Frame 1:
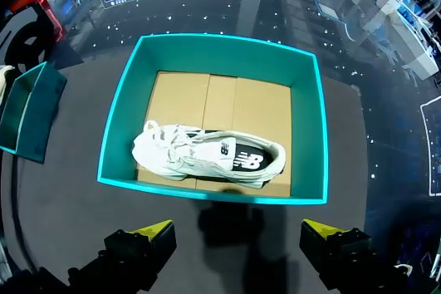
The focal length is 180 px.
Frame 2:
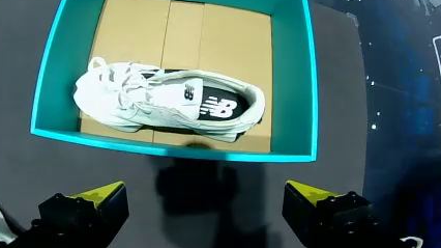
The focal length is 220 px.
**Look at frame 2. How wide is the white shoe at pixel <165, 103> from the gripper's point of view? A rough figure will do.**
~76 millimeters

